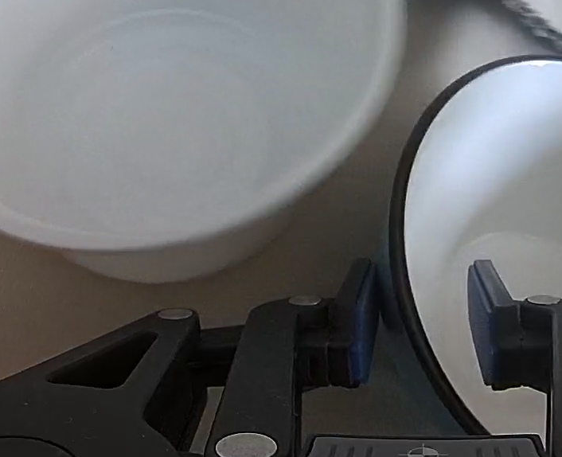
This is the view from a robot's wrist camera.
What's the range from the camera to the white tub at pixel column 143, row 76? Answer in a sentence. Measured from the camera, the white tub at pixel column 143, row 76 is 9.0in away.
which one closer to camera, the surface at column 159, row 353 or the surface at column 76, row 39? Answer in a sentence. In the depth comparison of the surface at column 159, row 353 and the surface at column 76, row 39, the closer one is the surface at column 159, row 353.
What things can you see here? There are two bowl-like containers, a black gripper with blue-padded fingers, and a bit of something grey and rough-edged in the top right corner.
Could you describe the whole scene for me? A plain white bowl sits at the upper left on a brownish-grey surface, and a white-lined container with a dark rim is on the right, partly cut off by the frame. A black gripper reaches in from the bottom, with its two blue-padded fingers on either side of the dark rim. A small part of something with a rough, grey edge shows in the top right corner.
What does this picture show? It shows a close-up of a black gripper with its fingers straddling the rim of a white-lined container, next to a plain white bowl.
